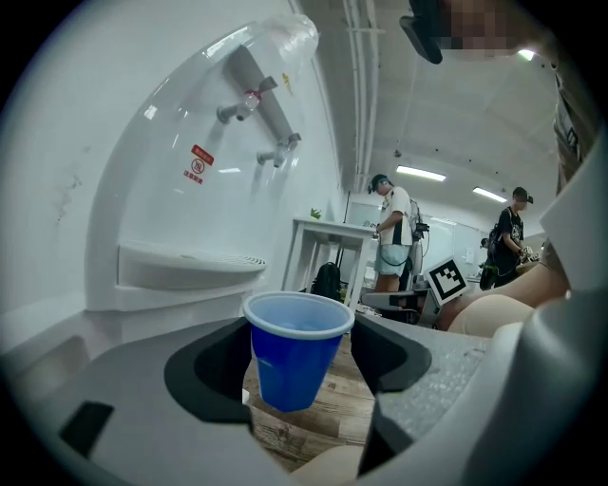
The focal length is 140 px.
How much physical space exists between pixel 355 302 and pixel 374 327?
0.968m

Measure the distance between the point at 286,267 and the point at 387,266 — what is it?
98.9cm

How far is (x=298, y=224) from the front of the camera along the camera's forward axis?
1.124 meters

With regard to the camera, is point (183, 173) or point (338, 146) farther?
point (338, 146)

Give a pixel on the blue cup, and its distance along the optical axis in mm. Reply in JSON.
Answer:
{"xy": [295, 352], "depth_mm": 74}

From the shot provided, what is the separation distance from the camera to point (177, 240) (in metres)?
0.138

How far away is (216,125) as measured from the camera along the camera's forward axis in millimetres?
146

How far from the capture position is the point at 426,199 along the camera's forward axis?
3.584 meters

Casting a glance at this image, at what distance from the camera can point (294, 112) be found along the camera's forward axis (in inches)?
10.16

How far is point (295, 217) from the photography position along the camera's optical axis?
3.614 feet

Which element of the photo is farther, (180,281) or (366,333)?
(180,281)

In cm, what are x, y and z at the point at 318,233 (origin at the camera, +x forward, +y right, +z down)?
(119.6, 13.5, -7.7)

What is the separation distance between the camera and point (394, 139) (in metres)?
2.791

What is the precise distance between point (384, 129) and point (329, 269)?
11.715 ft

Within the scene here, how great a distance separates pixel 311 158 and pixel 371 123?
1.729 meters

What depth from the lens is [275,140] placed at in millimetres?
279

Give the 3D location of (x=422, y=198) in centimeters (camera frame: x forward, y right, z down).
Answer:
(362.7, 375.4, -139.5)

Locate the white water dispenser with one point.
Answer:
[181, 200]

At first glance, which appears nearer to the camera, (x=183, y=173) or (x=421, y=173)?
(x=183, y=173)
